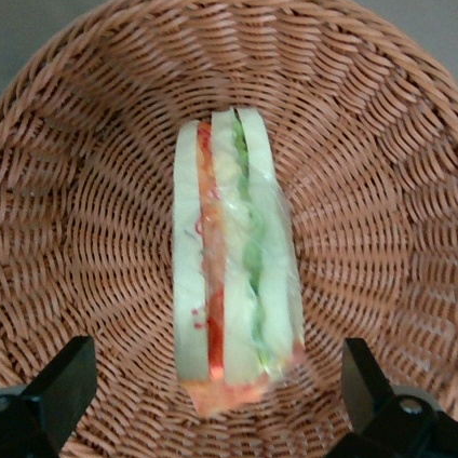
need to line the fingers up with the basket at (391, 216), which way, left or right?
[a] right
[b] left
a
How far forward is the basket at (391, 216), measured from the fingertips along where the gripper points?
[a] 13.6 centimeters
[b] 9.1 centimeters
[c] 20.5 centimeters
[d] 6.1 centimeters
b
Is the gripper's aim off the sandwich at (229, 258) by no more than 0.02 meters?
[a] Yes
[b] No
b
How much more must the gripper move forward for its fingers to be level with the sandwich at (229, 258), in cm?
0.6 centimeters
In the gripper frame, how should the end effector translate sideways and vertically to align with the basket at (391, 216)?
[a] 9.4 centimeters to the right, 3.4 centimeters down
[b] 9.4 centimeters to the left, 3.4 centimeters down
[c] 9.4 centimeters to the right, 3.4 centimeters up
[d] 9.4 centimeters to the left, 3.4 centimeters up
c
